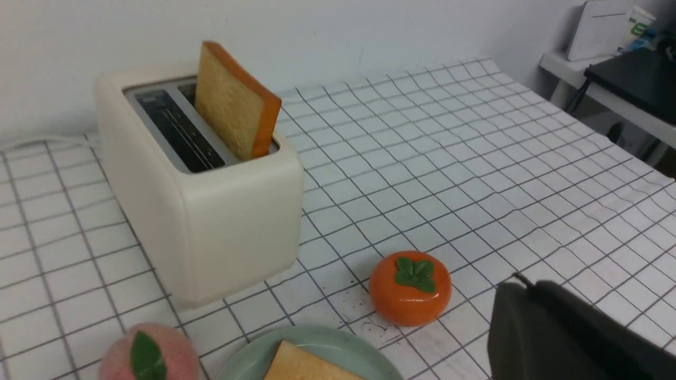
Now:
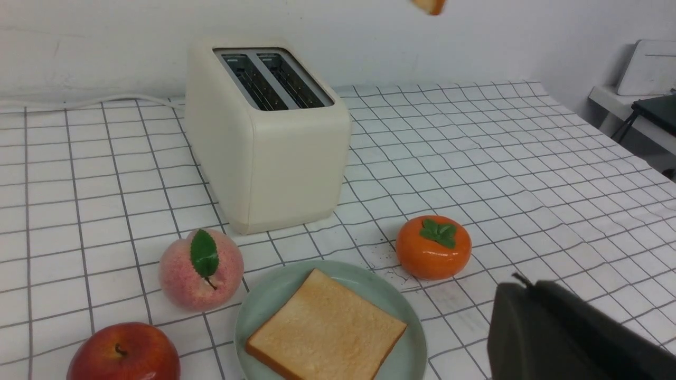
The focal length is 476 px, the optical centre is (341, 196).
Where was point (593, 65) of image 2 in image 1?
[543, 35]
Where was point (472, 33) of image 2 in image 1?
[420, 19]
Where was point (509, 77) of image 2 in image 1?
[461, 59]
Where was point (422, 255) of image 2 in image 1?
[401, 305]
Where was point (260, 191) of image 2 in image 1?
[207, 265]
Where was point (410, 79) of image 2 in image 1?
[358, 76]
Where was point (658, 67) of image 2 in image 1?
[606, 29]
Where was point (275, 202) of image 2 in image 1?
[227, 270]
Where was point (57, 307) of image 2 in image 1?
out of view
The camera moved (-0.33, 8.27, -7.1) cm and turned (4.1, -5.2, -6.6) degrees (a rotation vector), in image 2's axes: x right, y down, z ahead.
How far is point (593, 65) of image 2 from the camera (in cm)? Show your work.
In image 1: (543, 35)
Lens distortion: small
With the camera's turn undone = (543, 35) rotated by (-4.1, 5.2, 6.6) degrees = (607, 93)
Shift in y = 93 - 65 = 28 px
Pixels from centre = 93 - 196 = -103 px
Depth = (focal length * move down - pixels from centre * move ahead) / shift = (476 * 8.27 - (-103) * (-7.1)) / 28 = (3936.52 - 731.3) / 28 = 3205.22 / 28 = 114.5 cm
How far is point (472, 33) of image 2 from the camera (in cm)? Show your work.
In image 1: (420, 19)
Lens distortion: small
With the camera's turn undone = (420, 19) rotated by (-4.1, 5.2, 6.6) degrees = (481, 66)
Shift in y = 66 - 33 = 33 px
Pixels from centre = 66 - 196 = -130 px
Depth = (focal length * move down - pixels from centre * move ahead) / shift = (476 * 8.27 - (-130) * (-7.1)) / 33 = (3936.52 - 923) / 33 = 3013.52 / 33 = 91.3 cm
